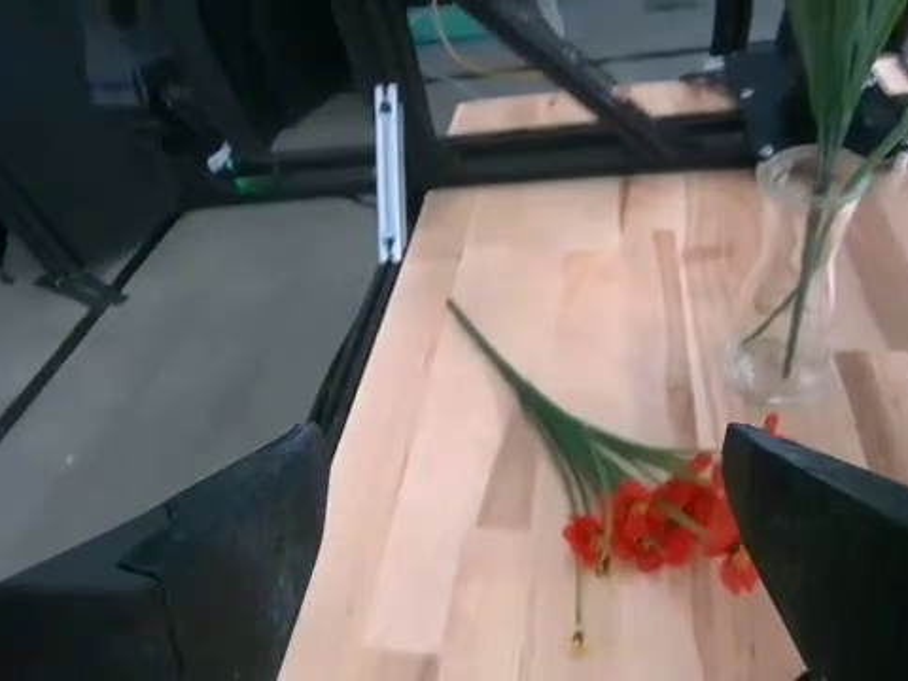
Which appears later when sweeping across the photo from left to right, the vase @ <789, 284> or the red flower spray @ <619, 502>?
the vase
Say someone nudges the red flower spray @ <619, 502> straight toward the middle of the picture. Would it slide right or left?
left
If air were blown at the vase @ <789, 284> from the photo's middle outward, which way would the vase @ <789, 284> be pushed, right or left?
right
